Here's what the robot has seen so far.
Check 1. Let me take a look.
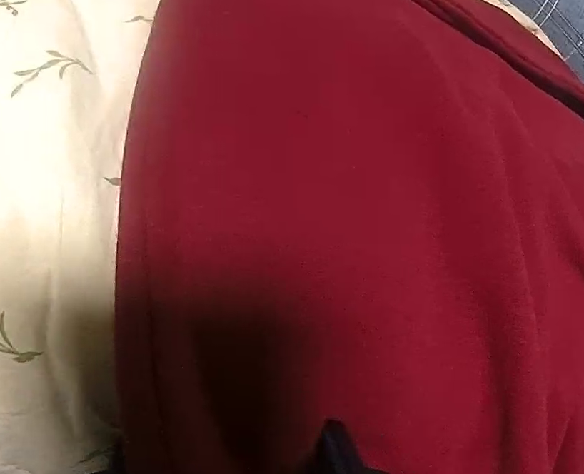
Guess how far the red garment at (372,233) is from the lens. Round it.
5 inches.
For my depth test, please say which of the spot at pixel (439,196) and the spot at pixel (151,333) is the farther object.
The spot at pixel (439,196).
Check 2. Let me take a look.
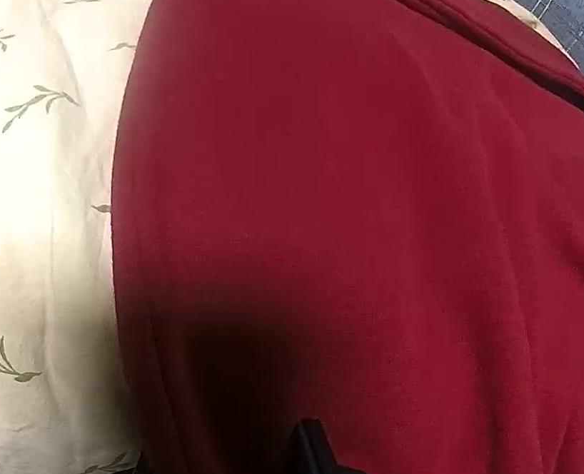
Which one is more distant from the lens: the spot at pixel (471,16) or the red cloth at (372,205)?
The spot at pixel (471,16).
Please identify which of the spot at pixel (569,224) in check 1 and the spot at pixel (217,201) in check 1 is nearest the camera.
The spot at pixel (217,201) in check 1.
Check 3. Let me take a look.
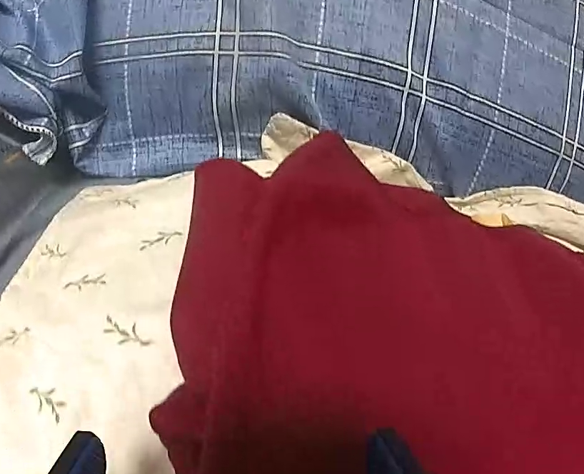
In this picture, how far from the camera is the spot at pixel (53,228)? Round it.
11 inches.
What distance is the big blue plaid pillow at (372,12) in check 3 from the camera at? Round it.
12 inches.
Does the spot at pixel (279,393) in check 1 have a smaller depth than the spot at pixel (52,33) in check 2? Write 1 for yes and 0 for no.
1
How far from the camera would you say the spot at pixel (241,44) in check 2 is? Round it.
6 inches.
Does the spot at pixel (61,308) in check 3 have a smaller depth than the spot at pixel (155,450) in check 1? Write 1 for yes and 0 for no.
0
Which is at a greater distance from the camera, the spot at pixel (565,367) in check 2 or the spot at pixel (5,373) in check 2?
The spot at pixel (565,367) in check 2.
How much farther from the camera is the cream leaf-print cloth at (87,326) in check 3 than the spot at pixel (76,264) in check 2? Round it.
4 inches.
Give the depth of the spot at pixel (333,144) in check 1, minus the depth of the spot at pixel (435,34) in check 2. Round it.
-4 inches.
